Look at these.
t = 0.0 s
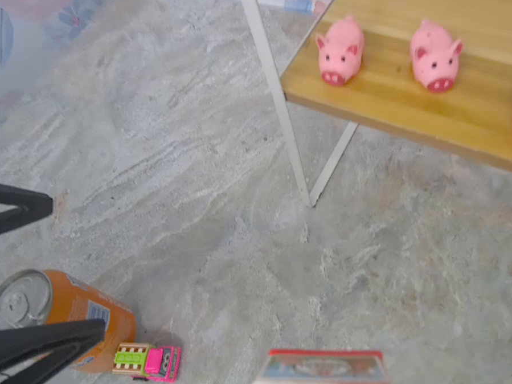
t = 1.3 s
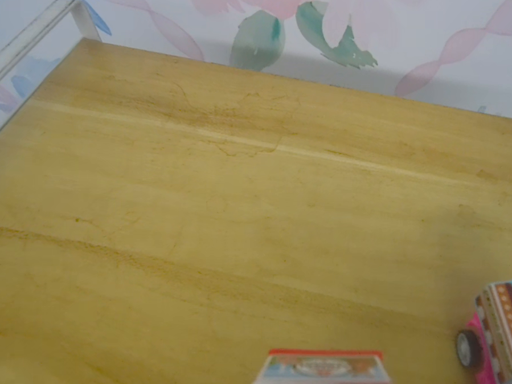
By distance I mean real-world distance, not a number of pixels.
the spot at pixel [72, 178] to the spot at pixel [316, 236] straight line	0.119 m
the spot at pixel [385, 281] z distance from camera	0.154 m
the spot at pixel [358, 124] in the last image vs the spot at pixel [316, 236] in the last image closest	the spot at pixel [316, 236] in the last image
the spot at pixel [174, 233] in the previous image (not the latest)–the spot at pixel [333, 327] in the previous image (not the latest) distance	0.209 m
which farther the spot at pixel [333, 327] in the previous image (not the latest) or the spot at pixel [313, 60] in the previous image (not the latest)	the spot at pixel [333, 327] in the previous image (not the latest)
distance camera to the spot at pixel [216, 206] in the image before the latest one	0.465 m
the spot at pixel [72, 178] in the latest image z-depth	0.202 m
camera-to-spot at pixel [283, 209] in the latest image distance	0.179 m
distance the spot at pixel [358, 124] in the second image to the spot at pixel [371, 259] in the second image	0.079 m
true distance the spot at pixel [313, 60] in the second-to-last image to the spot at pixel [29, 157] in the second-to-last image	0.456 m
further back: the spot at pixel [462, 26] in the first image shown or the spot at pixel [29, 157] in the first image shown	the spot at pixel [29, 157] in the first image shown
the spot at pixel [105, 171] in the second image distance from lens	0.202 m
